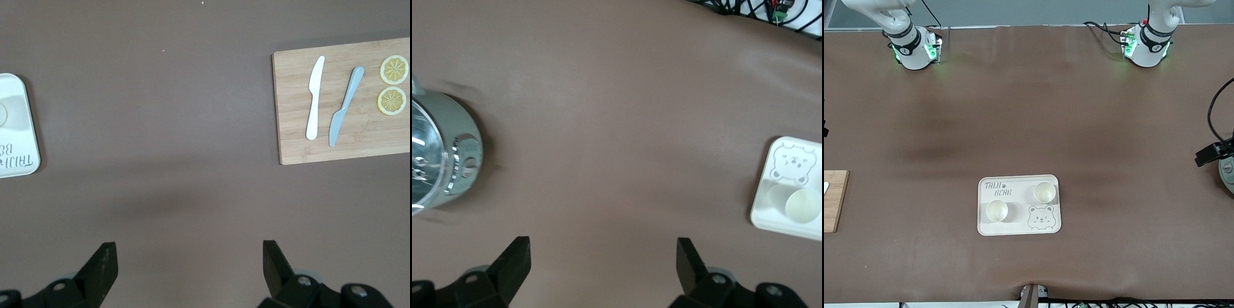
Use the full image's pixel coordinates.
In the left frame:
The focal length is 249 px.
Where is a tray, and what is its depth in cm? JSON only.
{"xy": [22, 137], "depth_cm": 54.6}
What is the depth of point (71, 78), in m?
0.534
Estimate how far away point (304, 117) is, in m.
0.525
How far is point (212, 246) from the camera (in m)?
0.574
